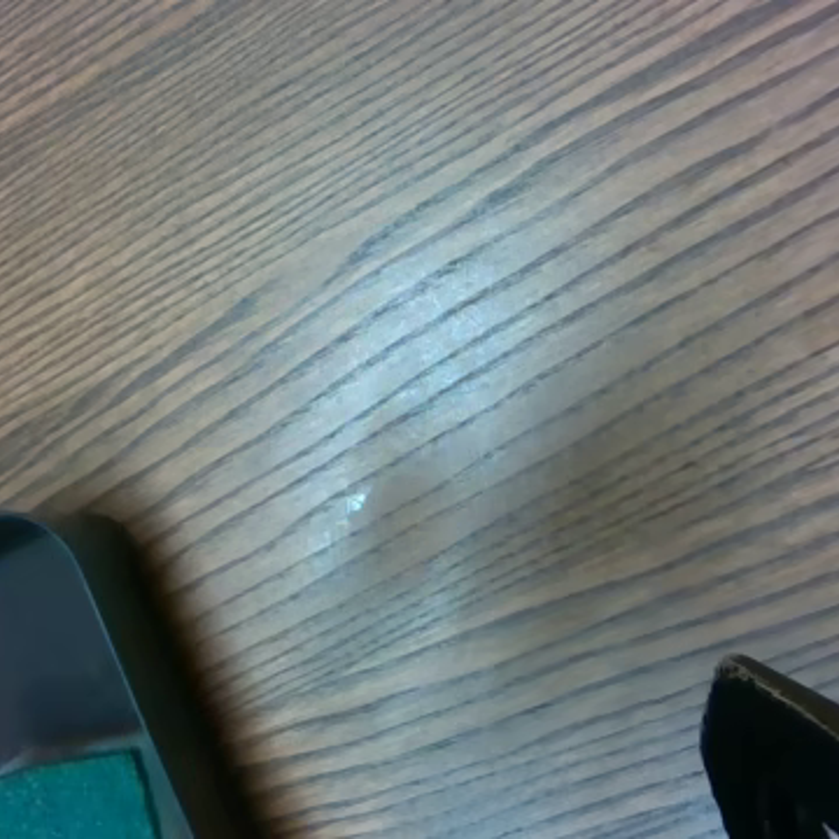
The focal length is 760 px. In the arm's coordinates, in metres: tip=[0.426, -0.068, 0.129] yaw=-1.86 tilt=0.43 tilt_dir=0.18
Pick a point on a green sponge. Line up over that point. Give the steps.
Green sponge: at (78, 800)
Where the gripper would land: (432, 515)
Offset right in the picture ≈ -0.113 m
Offset up in the picture ≈ -0.097 m
Picture right, in the arm's axes = (cos(yaw), sin(yaw)) = (cos(-1.86), sin(-1.86)) = (-0.285, -0.958)
Picture up, in the arm's axes = (-sin(yaw), cos(yaw)) = (0.958, -0.285)
Move = offset right × picture right + offset up × picture up = -0.113 × (-0.285, -0.958) + (-0.097) × (0.958, -0.285) = (-0.061, 0.136) m
Target = tip + move = (0.426, -0.068) + (-0.061, 0.136) = (0.365, 0.068) m
Length of the move = √((-0.061)² + 0.136²) = 0.149 m
Lined up to begin with (within 0.02 m)? 0.149 ≥ 0.02, so no
